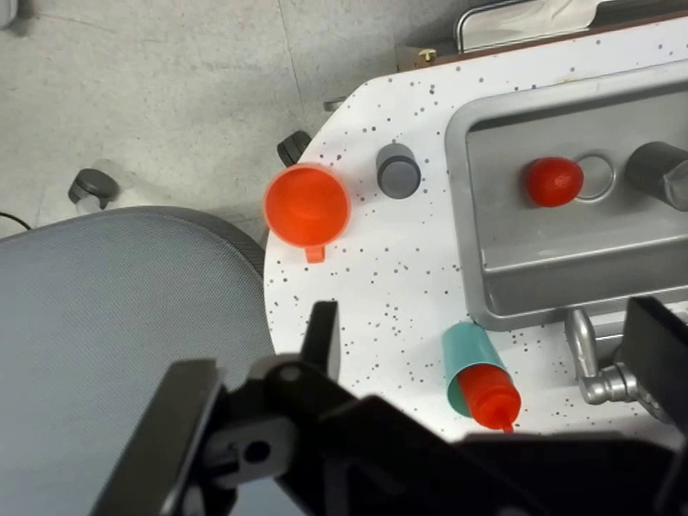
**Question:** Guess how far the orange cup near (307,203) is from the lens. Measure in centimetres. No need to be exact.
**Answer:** 35

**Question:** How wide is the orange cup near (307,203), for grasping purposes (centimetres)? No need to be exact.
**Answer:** 6

